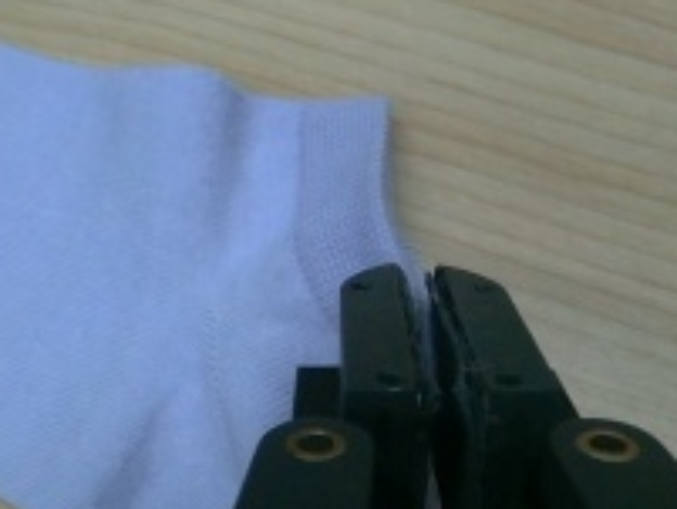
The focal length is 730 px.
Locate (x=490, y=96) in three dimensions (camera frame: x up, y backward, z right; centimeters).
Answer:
(3.0, -14.0, 2.9)

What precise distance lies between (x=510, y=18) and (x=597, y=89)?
23mm

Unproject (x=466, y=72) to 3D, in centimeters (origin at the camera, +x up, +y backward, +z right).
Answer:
(3.5, -14.2, 2.5)

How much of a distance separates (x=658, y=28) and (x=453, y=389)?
0.315 ft

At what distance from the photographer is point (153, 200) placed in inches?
5.41

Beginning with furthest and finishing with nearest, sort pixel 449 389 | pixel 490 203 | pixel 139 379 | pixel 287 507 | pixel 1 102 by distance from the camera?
pixel 1 102 > pixel 490 203 > pixel 139 379 > pixel 449 389 > pixel 287 507

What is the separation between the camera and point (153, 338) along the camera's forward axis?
4.47 inches

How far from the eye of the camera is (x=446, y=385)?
8.7cm

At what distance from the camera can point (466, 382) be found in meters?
0.08

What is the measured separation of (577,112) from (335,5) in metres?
0.06

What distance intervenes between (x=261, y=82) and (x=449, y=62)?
0.123 ft

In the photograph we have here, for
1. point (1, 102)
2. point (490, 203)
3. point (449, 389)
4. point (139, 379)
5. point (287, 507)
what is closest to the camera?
point (287, 507)

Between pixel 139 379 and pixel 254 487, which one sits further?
pixel 139 379

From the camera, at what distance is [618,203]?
0.418ft

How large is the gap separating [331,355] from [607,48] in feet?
0.28

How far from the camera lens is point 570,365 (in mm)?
116

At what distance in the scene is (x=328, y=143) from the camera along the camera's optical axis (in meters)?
0.14

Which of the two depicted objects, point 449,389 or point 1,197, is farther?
point 1,197

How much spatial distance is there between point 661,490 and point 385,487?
0.03 metres

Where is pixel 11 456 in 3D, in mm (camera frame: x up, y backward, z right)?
(-33, -120, -54)

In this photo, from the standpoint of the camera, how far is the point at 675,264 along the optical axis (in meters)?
0.12

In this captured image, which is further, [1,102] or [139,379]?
[1,102]

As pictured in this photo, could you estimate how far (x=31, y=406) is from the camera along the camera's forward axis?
0.12 meters
